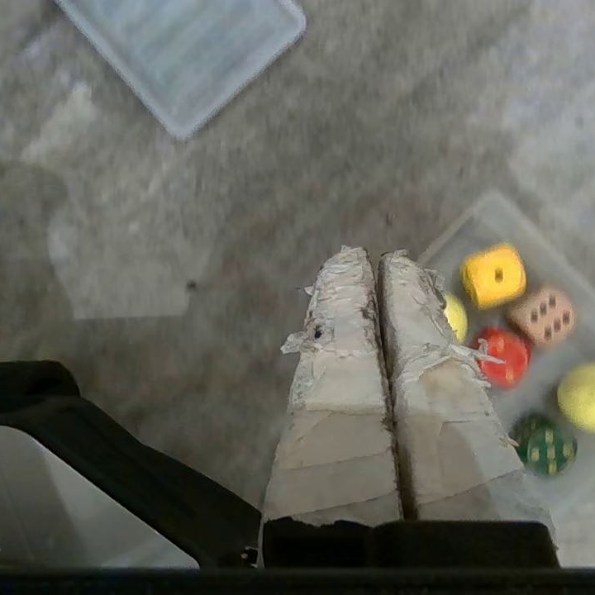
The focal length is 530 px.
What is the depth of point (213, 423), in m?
0.580
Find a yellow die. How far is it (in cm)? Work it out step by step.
Location: (493, 269)
Edge pixels: (465, 287), (522, 265)
Span in the image = √((522 - 465)² + (287 - 265)²) = 61 px
Real span ≈ 5.7 cm
Depth = focal length · real span / span in the image = 530 · 5.7 / 61 = 49.5 cm
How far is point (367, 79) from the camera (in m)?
0.549
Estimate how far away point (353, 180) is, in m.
0.556
